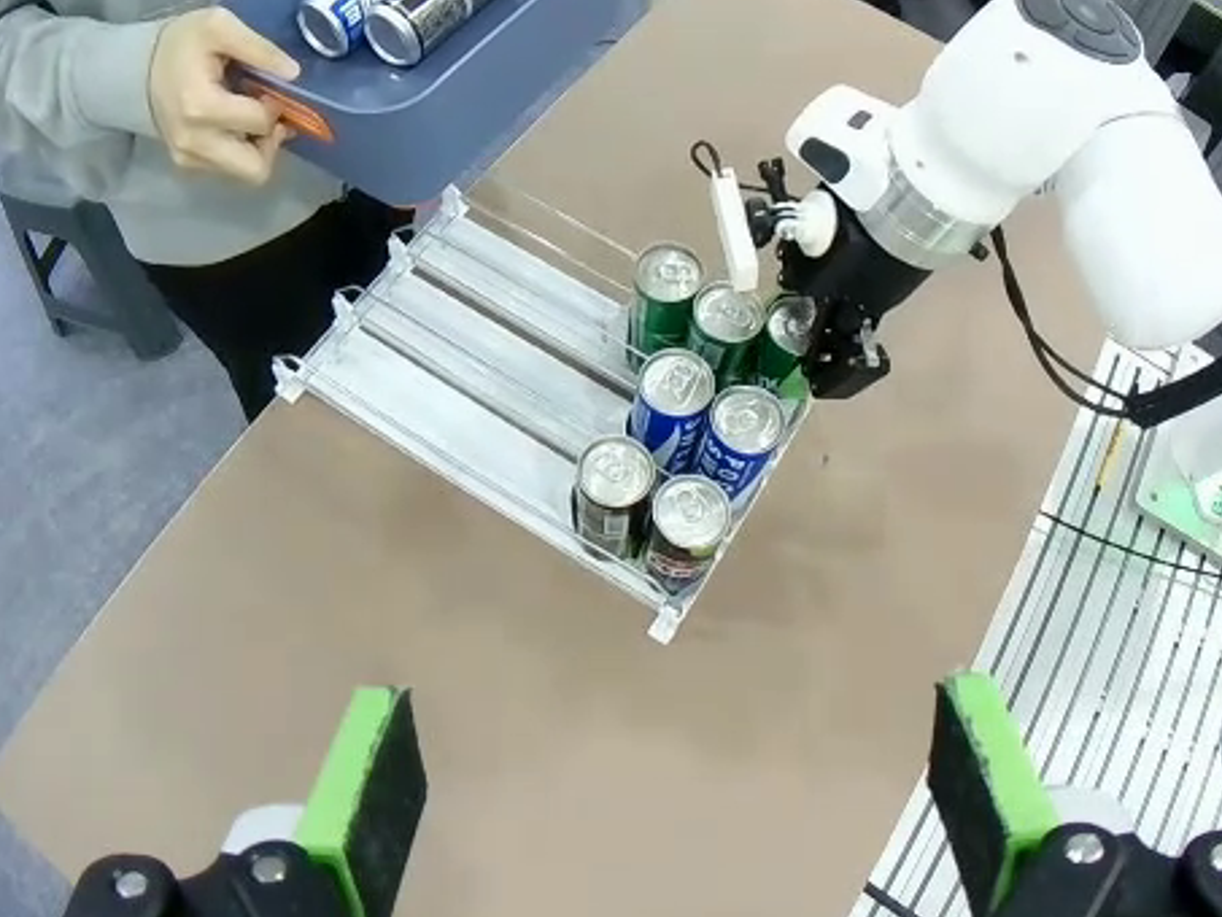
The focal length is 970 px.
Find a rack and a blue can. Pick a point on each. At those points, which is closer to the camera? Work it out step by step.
Rack: pixel (478, 354), depth ≈ 79.5 cm
Blue can: pixel (678, 387), depth ≈ 64.8 cm
Compare the depths: 64.8 < 79.5
Closer: blue can
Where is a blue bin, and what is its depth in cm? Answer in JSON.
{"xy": [389, 130], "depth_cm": 52.5}
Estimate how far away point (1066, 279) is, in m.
0.926
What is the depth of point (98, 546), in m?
1.523
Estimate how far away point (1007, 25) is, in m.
0.446
